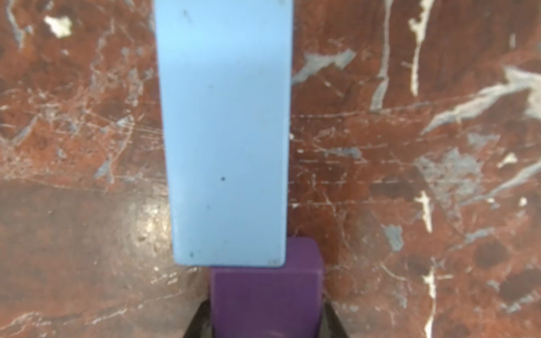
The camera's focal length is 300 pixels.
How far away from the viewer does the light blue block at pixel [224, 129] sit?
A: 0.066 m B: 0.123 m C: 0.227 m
A
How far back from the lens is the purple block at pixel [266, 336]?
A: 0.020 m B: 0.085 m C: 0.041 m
B
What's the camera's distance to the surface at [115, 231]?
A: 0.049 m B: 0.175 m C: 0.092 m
C
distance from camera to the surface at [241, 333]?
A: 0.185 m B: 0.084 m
B
